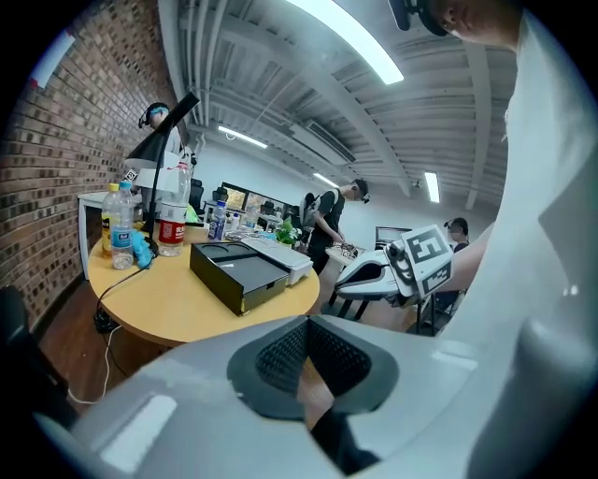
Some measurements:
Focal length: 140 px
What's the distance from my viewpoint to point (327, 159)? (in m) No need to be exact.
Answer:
3.1
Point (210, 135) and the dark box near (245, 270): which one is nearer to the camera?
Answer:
dark box near (245, 270)
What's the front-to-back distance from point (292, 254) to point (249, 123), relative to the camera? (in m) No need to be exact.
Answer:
2.1
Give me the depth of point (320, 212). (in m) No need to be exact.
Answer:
1.5
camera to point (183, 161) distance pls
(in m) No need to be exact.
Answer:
0.3
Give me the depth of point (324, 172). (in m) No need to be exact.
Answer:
4.4
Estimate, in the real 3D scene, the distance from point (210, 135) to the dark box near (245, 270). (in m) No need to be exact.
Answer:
4.2
